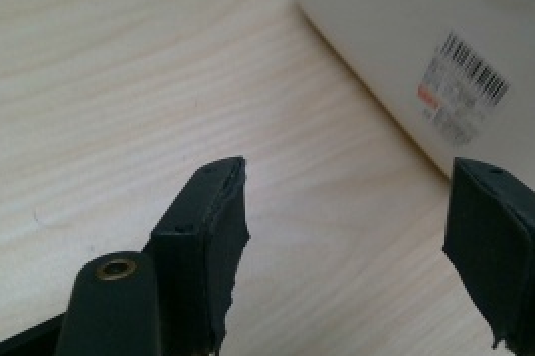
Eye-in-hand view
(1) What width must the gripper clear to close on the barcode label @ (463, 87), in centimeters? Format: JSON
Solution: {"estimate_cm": 2.7}
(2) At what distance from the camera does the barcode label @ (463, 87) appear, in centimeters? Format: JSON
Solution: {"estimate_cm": 13.6}
